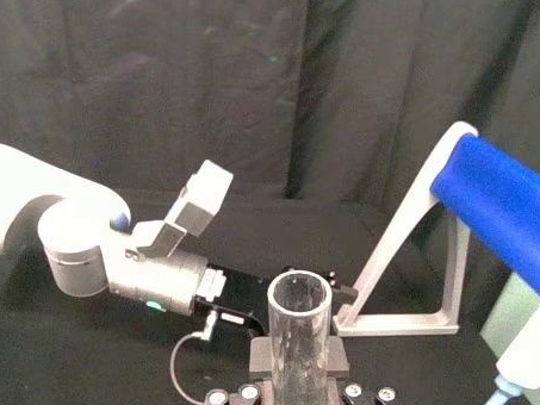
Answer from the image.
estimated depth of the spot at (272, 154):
86.4 centimetres.
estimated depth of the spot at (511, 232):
39.0 centimetres.
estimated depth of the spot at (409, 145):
87.8 centimetres.
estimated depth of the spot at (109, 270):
42.3 centimetres.
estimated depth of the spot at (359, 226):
84.4 centimetres.
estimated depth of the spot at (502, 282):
100.3 centimetres.
